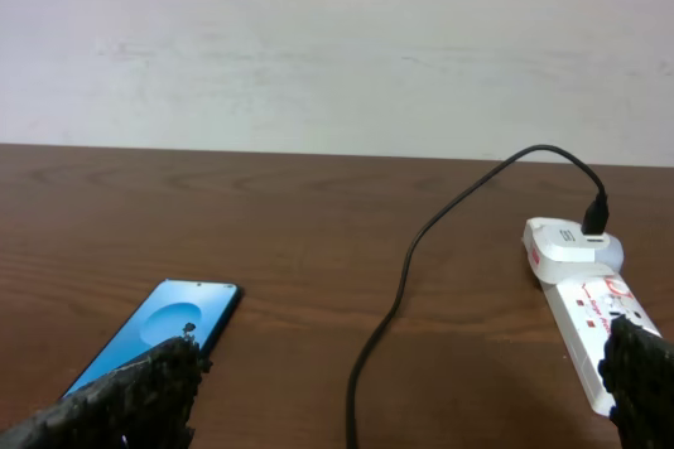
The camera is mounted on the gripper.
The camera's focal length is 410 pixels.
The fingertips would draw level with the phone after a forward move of twenty centimetres.
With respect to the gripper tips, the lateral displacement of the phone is seventeen centimetres left.
